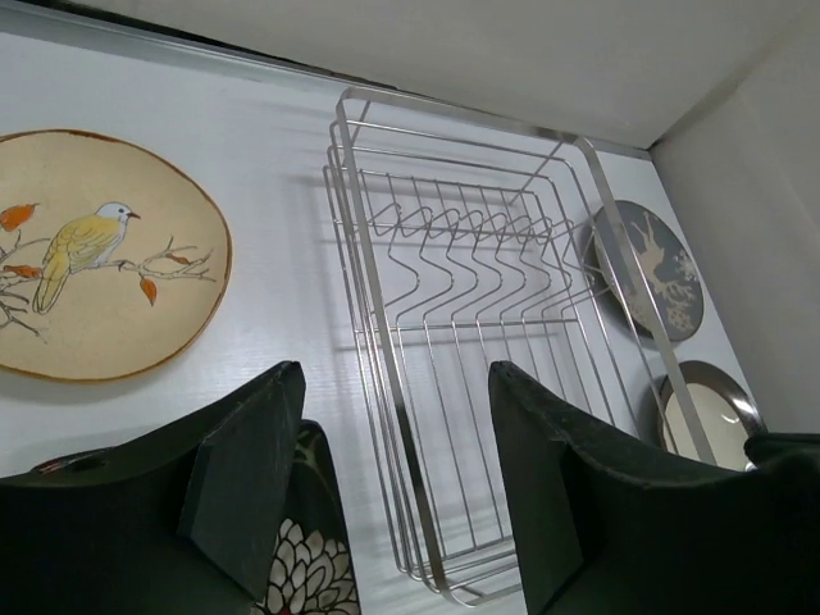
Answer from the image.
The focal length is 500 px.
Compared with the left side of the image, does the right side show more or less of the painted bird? Less
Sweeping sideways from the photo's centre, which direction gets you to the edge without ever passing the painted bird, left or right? Right
